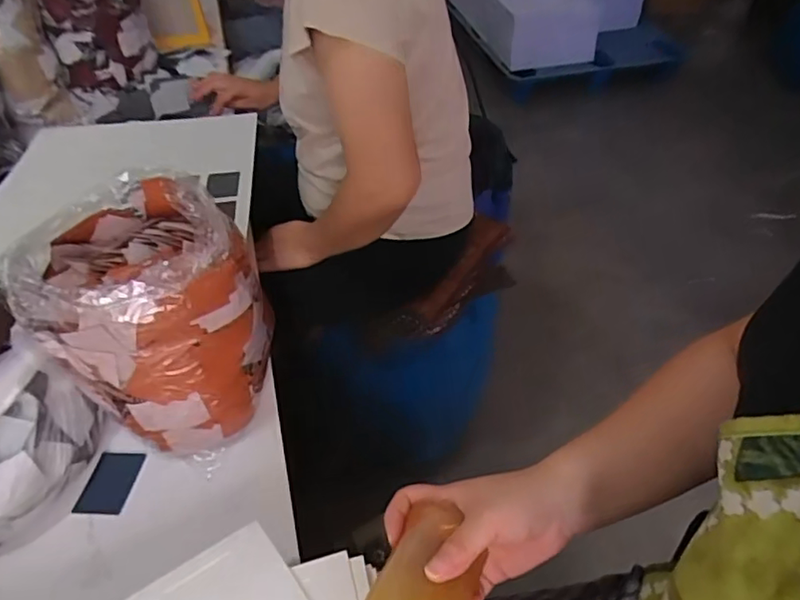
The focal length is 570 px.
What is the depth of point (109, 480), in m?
0.578
